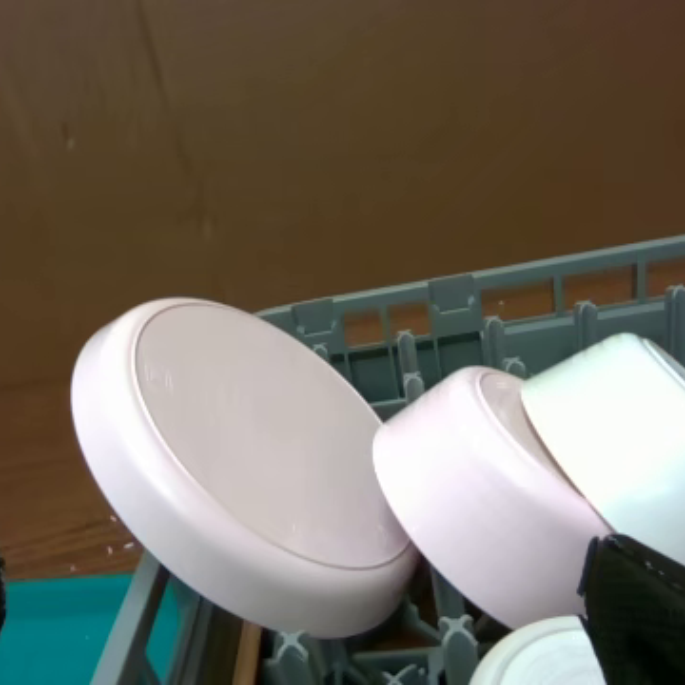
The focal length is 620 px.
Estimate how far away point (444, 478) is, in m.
0.23
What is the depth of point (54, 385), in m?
0.67
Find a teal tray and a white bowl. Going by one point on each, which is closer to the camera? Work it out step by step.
Teal tray: at (59, 609), depth ≈ 35.6 cm
White bowl: at (225, 427), depth ≈ 25.4 cm
Compare the depths: 25.4 < 35.6
Closer: white bowl
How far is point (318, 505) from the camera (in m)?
0.25
